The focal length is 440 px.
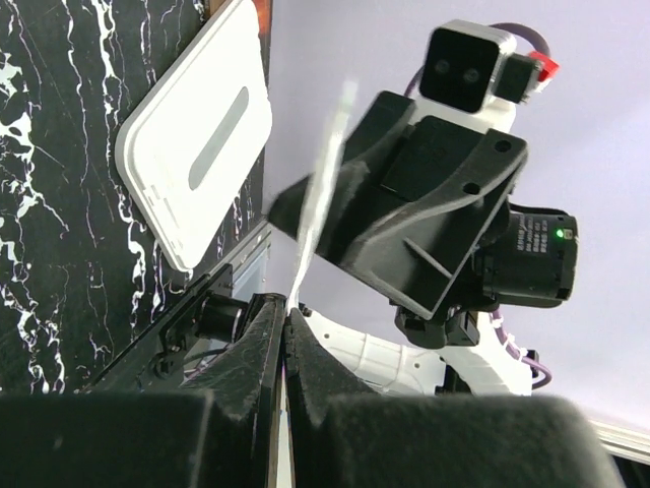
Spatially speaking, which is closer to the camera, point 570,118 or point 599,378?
point 570,118

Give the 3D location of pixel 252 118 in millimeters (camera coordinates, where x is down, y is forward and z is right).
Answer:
(-173, 599, -101)

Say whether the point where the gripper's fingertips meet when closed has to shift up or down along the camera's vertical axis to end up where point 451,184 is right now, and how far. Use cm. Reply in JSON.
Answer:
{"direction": "up", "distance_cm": 4.7}

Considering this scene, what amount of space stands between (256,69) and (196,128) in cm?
16.3

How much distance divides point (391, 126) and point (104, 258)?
285 mm

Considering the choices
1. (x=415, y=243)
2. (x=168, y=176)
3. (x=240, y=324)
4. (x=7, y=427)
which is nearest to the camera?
(x=7, y=427)

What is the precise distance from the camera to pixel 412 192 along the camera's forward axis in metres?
0.235

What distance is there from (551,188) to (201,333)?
0.575 m

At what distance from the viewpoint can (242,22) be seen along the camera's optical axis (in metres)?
0.516

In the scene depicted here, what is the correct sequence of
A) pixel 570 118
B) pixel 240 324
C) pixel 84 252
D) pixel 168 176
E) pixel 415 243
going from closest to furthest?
pixel 415 243 → pixel 84 252 → pixel 168 176 → pixel 240 324 → pixel 570 118

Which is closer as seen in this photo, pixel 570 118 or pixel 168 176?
pixel 168 176

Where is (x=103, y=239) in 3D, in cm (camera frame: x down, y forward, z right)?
(-0.4, 37.5, -19.8)

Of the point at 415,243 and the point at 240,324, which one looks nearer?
the point at 415,243

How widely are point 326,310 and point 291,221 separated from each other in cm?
74.9

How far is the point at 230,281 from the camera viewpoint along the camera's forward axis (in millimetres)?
692

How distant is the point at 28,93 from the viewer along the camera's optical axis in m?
0.272

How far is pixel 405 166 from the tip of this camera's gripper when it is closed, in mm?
127

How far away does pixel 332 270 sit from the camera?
873 millimetres

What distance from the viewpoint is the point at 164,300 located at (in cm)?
50.8

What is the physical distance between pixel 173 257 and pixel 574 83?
60.1 cm

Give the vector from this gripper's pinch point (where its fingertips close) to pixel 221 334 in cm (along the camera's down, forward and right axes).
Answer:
(10.6, 44.6, -12.7)

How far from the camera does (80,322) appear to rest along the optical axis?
365 mm

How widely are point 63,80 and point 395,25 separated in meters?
0.515

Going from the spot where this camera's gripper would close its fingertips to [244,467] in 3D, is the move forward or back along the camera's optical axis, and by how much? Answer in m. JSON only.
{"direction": "back", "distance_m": 0.094}

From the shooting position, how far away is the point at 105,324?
401mm

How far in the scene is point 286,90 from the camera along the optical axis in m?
0.737

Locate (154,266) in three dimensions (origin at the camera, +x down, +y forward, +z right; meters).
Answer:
(0.025, 0.471, -0.189)
